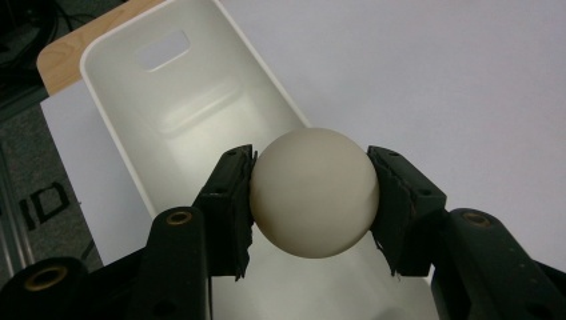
Seen from the camera, the ball at (313,183) lies at a depth of 8.4 centimeters.
Width-wise, the ball at (313,183) comes in at 3.9 centimeters.
